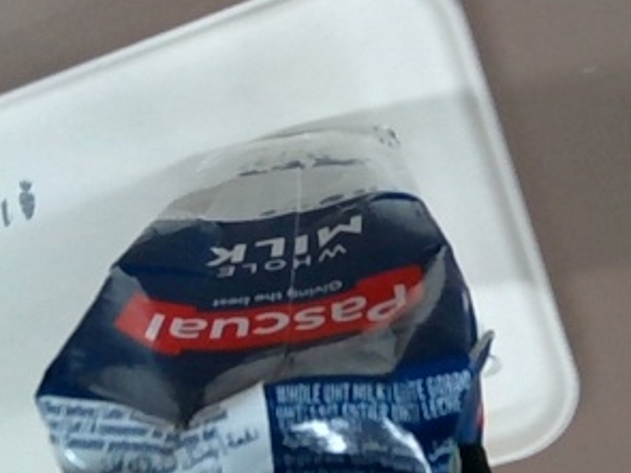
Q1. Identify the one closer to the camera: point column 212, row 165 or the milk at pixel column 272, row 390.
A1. the milk at pixel column 272, row 390

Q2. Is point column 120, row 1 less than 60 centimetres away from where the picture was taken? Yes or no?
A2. yes

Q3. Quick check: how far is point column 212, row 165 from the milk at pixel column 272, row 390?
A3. 22.1 centimetres

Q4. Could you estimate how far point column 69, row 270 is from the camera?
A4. 35.4 centimetres

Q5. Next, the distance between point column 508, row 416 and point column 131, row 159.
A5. 19.1 centimetres

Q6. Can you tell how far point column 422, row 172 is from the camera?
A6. 32.3 centimetres

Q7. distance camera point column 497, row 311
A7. 34.1 centimetres

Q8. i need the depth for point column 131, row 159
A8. 33.4 centimetres

